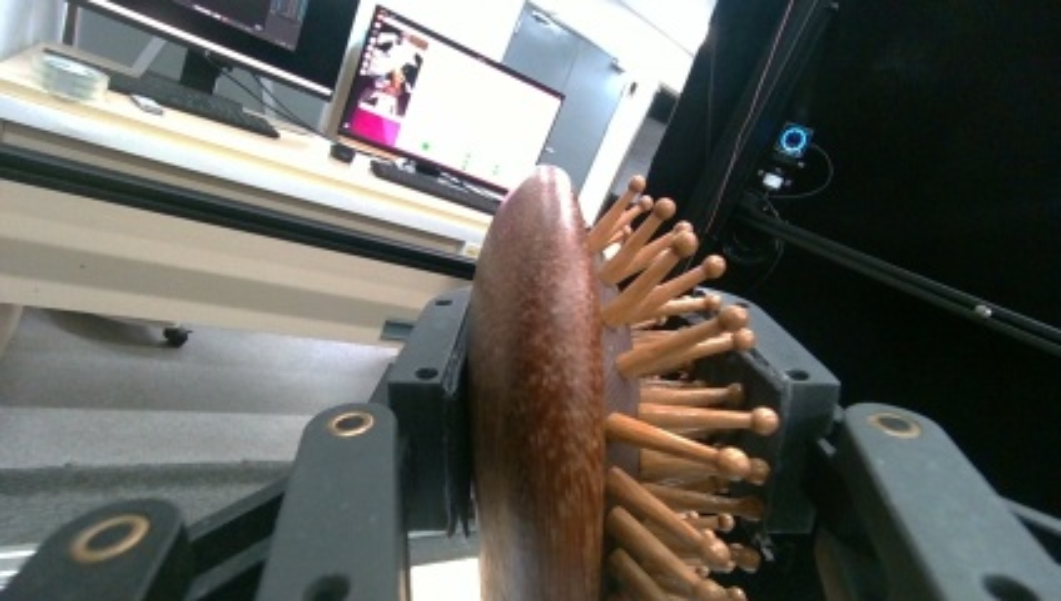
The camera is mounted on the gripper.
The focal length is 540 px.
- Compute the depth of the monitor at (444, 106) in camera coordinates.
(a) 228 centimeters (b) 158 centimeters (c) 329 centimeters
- b
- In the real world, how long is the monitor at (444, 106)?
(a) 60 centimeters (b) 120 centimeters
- a
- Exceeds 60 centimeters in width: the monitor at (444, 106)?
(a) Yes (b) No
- b
